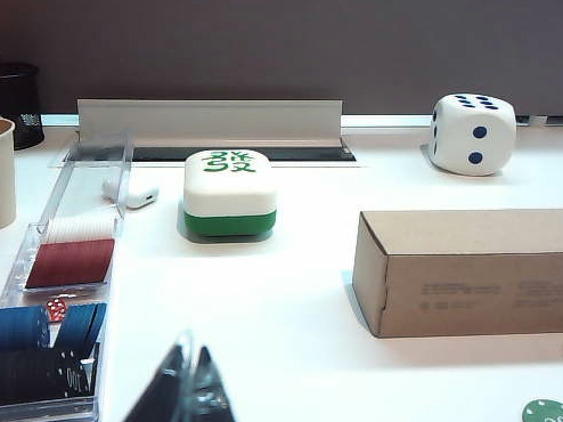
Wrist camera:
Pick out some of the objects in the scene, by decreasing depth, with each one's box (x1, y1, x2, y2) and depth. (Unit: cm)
1. large white die: [429, 94, 516, 176]; 60.7 cm
2. white earbud: [103, 178, 160, 209]; 53.8 cm
3. small red die: [46, 298, 67, 323]; 37.1 cm
4. poker chip: [54, 303, 107, 358]; 31.5 cm

